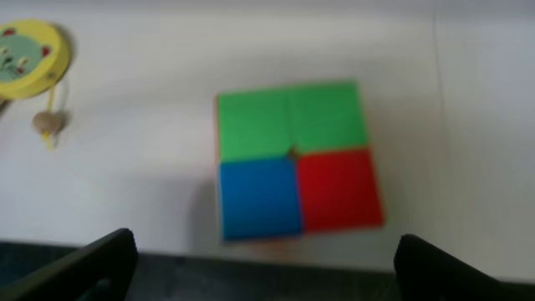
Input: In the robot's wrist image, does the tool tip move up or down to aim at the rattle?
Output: Up.
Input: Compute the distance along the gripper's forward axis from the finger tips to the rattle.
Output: 83 mm.
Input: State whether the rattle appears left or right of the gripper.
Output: Left.
